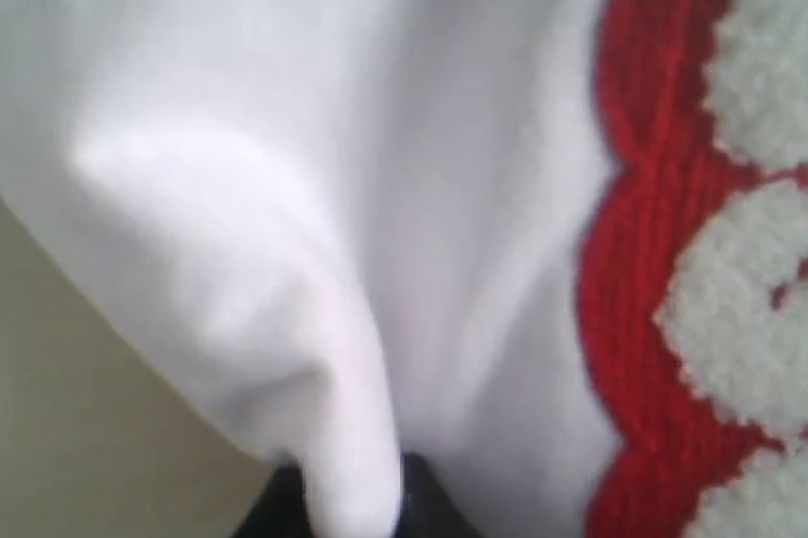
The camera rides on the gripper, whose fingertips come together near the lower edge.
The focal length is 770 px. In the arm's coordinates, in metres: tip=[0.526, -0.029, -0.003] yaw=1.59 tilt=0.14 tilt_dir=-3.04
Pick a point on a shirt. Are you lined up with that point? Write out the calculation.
Shirt: pixel (353, 469)
Where the gripper would land: (352, 514)
Offset right in the picture ≈ -0.001 m
Offset up in the picture ≈ 0.014 m
Picture right, in the arm's axes = (cos(yaw), sin(yaw)) = (cos(1.59), sin(1.59)) = (-0.019, 1.000)
Picture up, in the arm's axes = (-sin(yaw), cos(yaw)) = (-1.000, -0.019)
Move = offset right × picture right + offset up × picture up = -0.001 × (-0.019, 1.000) + 0.014 × (-1.000, -0.019) = (-0.014, -0.001) m
Target = tip + move = (0.526, -0.029) + (-0.014, -0.001) = (0.512, -0.030) m
Distance to move = √((-0.014)² + (-0.001)²) = 0.014 m
Lined up (within 0.02 m)? 0.014 < 0.02, so yes
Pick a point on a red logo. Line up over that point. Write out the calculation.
Red logo: pixel (637, 361)
Where the gripper would land: (352, 514)
Offset right in the picture ≈ 0.040 m
Offset up in the picture ≈ 0.025 m
Picture right, in the arm's axes = (cos(yaw), sin(yaw)) = (cos(1.59), sin(1.59)) = (-0.019, 1.000)
Picture up, in the arm's axes = (-sin(yaw), cos(yaw)) = (-1.000, -0.019)
Move = offset right × picture right + offset up × picture up = 0.040 × (-0.019, 1.000) + 0.025 × (-1.000, -0.019) = (-0.026, 0.040) m
Target = tip + move = (0.526, -0.029) + (-0.026, 0.040) = (0.500, 0.011) m
Distance to move = √((-0.026)² + 0.040²) = 0.048 m
Lined up to begin with (within 0.02 m)? 0.048 ≥ 0.02, so no
